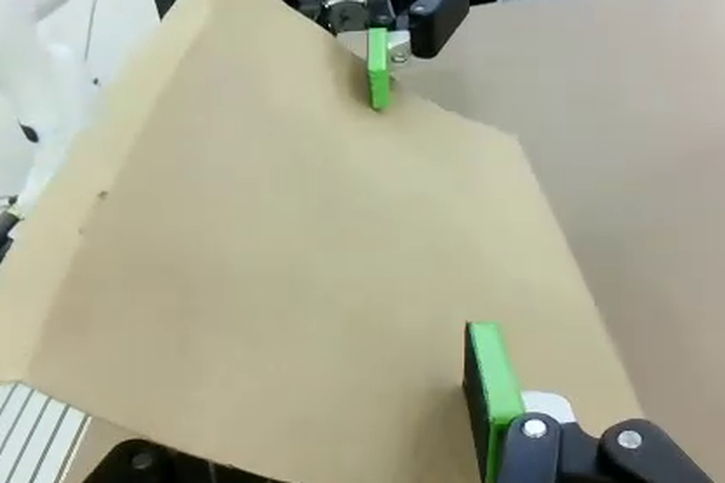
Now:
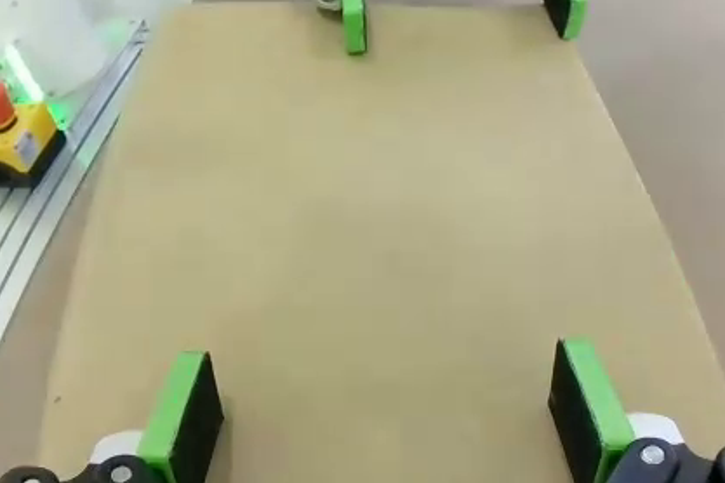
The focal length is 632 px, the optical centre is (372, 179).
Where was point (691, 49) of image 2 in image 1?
[671, 151]
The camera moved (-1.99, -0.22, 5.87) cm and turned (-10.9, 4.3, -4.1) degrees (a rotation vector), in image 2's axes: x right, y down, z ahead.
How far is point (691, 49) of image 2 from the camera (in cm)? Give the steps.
Match in image 1: (671, 151)
Lens distortion: too large to triangulate
Depth ≈ 38.1 cm
